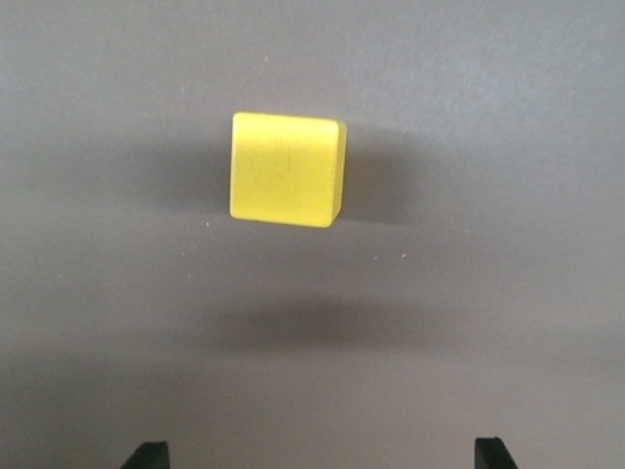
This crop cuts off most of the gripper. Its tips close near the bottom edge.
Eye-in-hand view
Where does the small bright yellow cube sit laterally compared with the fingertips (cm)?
2.1 cm to the left
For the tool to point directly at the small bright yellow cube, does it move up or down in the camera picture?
Up
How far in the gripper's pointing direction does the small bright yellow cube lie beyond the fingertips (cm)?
9.0 cm
